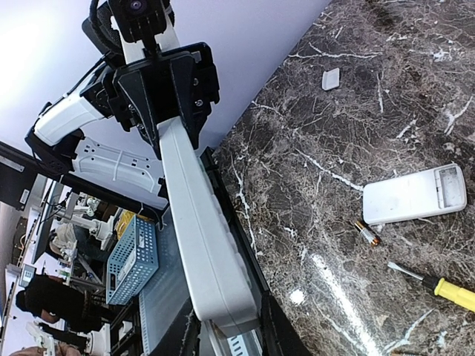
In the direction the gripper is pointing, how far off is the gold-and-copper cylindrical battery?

about 17.8cm

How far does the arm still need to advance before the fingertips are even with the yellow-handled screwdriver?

about 5.2cm

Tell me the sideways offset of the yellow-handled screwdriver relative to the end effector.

right by 21.0cm

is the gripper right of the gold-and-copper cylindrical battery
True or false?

false

